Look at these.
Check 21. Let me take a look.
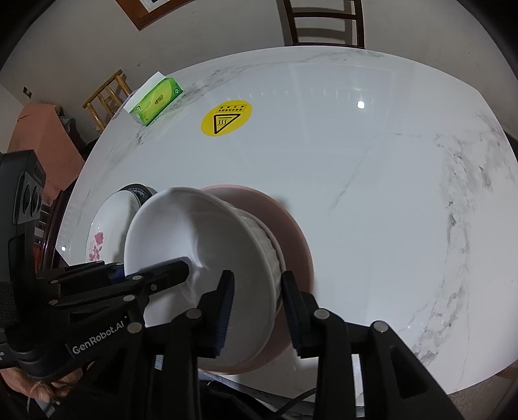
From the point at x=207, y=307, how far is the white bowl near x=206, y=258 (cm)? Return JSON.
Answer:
{"answer_cm": 8.2}
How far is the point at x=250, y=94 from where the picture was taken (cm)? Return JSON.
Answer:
{"answer_cm": 32.6}
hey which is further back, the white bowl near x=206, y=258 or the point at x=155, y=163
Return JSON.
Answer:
{"answer": "point at x=155, y=163"}
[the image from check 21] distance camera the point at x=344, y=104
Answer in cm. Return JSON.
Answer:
{"answer_cm": 25.8}
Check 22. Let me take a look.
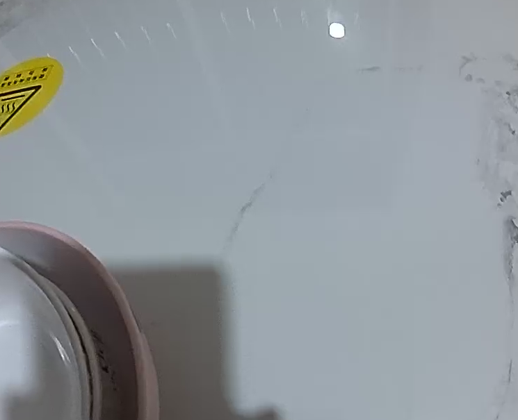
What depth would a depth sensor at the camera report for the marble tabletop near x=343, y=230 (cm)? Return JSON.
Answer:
{"answer_cm": 23.2}
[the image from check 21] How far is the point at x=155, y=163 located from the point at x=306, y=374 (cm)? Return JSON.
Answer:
{"answer_cm": 40.7}
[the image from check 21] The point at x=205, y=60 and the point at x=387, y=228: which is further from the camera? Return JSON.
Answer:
{"answer": "point at x=205, y=60"}
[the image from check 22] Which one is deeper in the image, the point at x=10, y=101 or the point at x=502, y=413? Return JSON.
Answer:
{"answer": "point at x=10, y=101"}
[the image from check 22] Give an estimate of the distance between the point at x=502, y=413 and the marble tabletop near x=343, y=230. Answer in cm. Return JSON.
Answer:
{"answer_cm": 13.0}
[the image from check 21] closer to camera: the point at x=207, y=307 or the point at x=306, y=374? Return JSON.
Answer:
{"answer": "point at x=207, y=307"}
